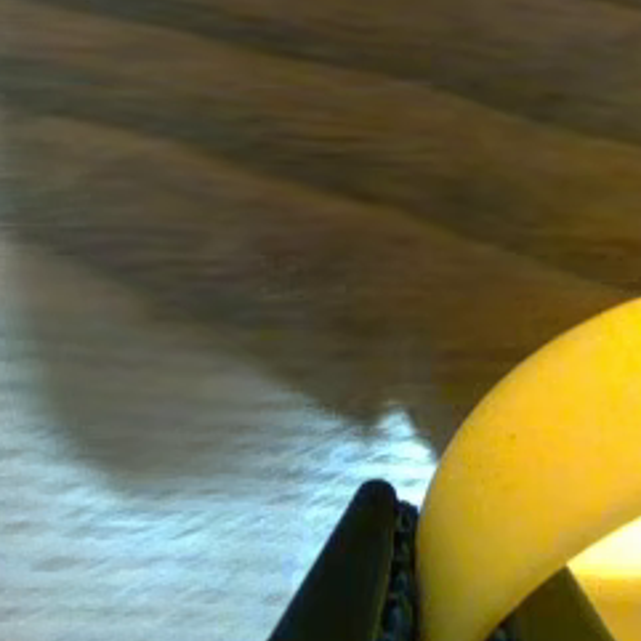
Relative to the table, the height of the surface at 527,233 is 0.000 m.
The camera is 0.093 m above the table.
